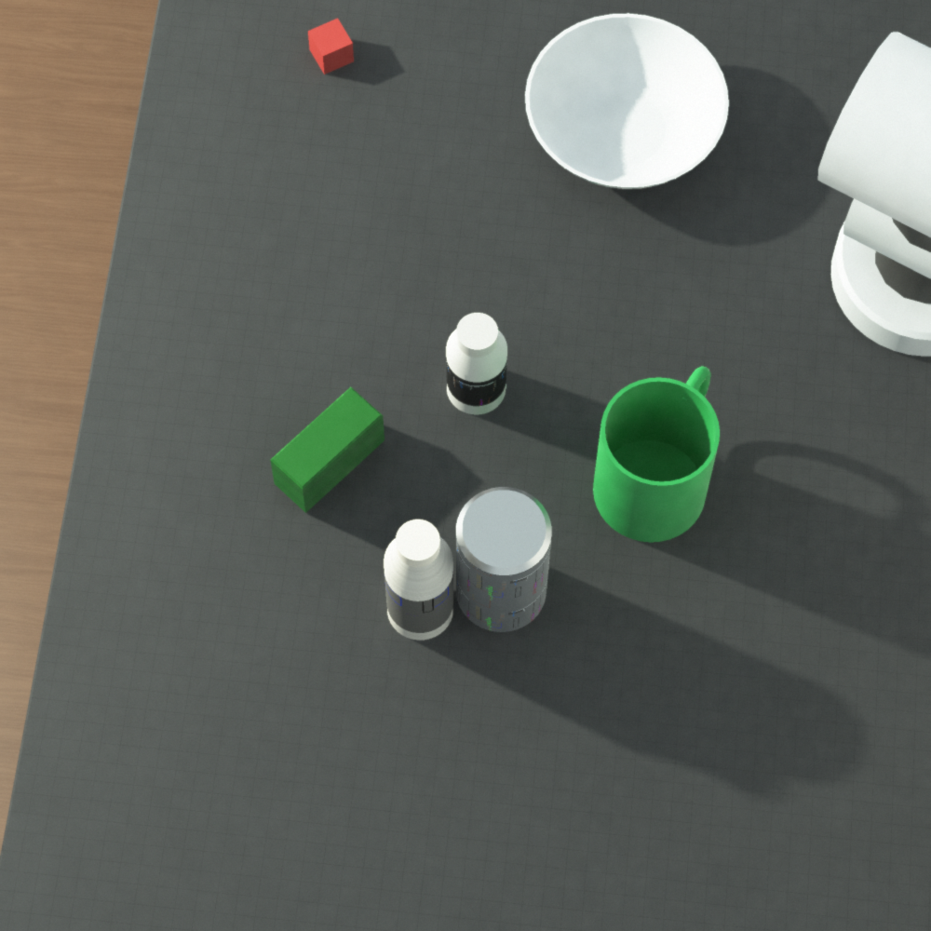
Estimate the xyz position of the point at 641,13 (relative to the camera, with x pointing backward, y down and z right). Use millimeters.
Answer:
(-2012, -369, 144)

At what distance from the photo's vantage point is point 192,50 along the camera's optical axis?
1995mm

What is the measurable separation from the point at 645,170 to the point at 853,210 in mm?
215

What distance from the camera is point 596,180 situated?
74.55 inches

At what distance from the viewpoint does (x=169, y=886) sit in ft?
5.635

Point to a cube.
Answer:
(330, 46)

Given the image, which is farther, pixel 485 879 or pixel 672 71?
pixel 672 71

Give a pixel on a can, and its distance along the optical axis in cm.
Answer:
(502, 559), 168.6 cm

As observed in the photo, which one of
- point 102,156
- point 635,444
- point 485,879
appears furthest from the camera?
point 102,156

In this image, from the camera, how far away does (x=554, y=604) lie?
1.803 meters

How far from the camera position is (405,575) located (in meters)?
1.697

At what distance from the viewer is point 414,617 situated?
175.0cm

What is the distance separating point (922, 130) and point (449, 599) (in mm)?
482

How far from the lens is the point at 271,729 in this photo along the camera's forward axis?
5.788ft

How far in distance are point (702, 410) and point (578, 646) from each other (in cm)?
19.4

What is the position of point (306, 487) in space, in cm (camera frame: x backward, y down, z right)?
(-179.4, 1.6, -11.5)

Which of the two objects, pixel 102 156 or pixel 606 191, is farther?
pixel 102 156

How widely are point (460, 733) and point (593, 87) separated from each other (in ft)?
1.798

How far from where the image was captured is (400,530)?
1.682 m
